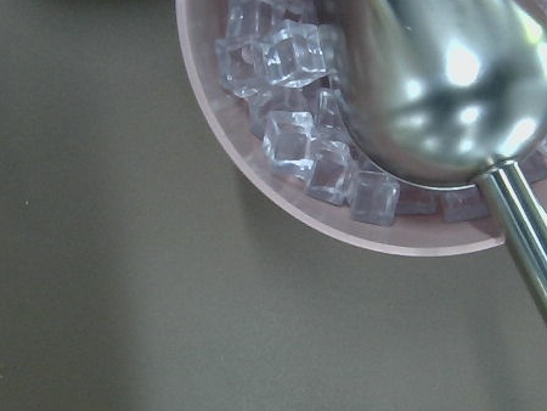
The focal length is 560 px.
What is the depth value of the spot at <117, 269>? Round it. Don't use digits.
Thirty-two centimetres.

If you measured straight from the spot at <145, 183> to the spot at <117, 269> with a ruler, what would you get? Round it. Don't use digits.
Five centimetres.

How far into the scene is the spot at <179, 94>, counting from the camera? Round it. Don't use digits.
Thirty-one centimetres.

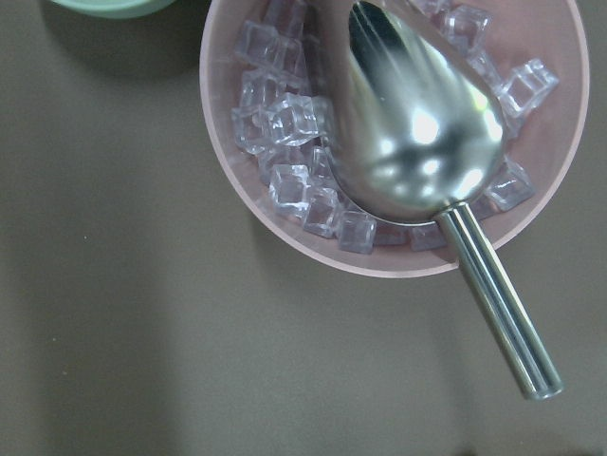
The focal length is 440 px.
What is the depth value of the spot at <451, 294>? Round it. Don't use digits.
Thirty-three centimetres.

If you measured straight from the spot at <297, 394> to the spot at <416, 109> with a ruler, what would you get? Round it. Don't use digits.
Twenty-two centimetres.

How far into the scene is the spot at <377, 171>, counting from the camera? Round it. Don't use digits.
Twenty-two centimetres.

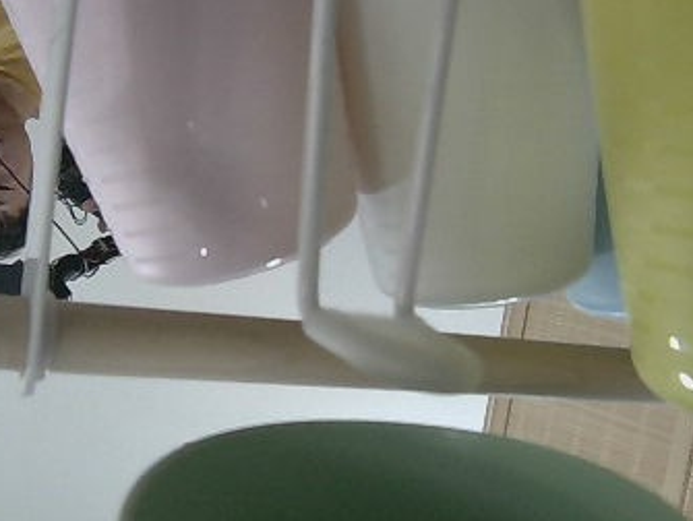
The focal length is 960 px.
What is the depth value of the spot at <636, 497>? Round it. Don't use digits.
Fifteen centimetres.

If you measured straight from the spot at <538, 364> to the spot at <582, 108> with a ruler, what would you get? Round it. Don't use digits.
Six centimetres.

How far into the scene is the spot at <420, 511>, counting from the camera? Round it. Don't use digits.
Seventeen centimetres.

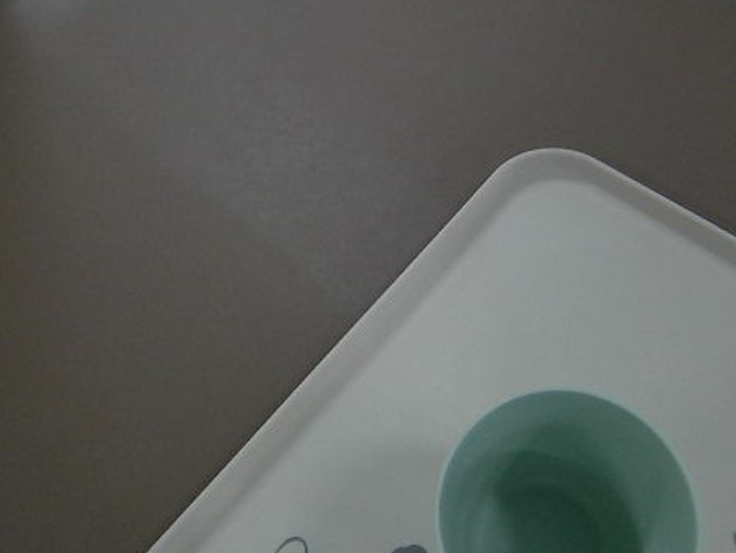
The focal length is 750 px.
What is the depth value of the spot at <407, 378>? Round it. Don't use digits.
Thirty-three centimetres.

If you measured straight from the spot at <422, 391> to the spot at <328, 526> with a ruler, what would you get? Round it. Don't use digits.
Seven centimetres.

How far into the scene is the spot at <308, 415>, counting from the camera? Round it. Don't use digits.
Thirty-two centimetres.

